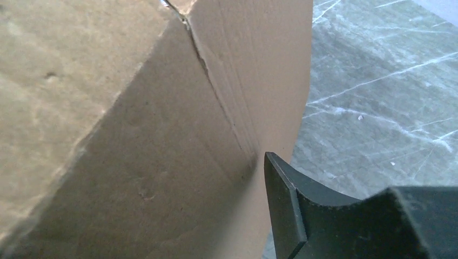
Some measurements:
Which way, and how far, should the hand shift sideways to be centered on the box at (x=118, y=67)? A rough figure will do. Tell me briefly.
Looks like 2 cm left.
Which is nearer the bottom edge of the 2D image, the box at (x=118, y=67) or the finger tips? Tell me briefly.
The finger tips are nearer the bottom of the 2D image than the box at (x=118, y=67).
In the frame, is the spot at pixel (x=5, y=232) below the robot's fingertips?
Yes.
